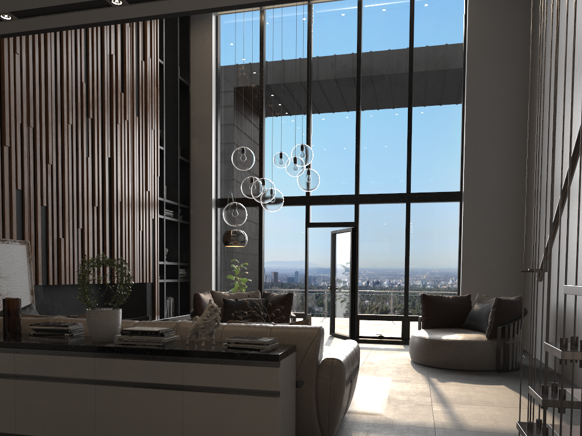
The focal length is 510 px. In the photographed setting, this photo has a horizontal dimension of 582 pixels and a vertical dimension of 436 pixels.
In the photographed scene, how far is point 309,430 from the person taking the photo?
3.06 m

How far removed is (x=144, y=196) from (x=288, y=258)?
2799 millimetres

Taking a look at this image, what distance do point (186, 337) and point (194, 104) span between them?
694 centimetres

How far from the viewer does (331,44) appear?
9301mm

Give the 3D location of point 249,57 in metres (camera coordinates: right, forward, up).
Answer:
(-0.75, 9.65, 2.83)

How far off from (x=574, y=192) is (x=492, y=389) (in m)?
2.37

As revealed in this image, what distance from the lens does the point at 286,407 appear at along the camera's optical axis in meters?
2.79

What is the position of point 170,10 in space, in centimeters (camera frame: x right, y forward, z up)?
(-69, 314, 117)

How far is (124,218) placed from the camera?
6945mm

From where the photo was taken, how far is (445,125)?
868cm

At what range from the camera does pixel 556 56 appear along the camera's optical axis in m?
2.29

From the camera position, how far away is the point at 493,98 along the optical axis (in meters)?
8.28

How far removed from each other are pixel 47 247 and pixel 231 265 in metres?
4.18

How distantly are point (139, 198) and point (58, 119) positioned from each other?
1793 millimetres

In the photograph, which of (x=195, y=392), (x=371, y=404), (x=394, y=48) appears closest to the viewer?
(x=195, y=392)

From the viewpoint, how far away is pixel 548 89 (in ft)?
23.3

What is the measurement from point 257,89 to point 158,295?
4.16 meters

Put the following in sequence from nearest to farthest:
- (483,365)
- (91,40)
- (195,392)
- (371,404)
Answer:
(195,392) < (371,404) < (483,365) < (91,40)

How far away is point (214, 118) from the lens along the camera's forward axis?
9.52 meters

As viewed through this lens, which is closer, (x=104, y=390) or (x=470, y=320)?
(x=104, y=390)

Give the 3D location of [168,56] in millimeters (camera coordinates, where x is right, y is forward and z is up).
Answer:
(-2084, 9184, 2700)

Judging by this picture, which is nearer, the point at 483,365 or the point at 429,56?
the point at 483,365

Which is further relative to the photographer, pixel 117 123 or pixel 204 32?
pixel 204 32
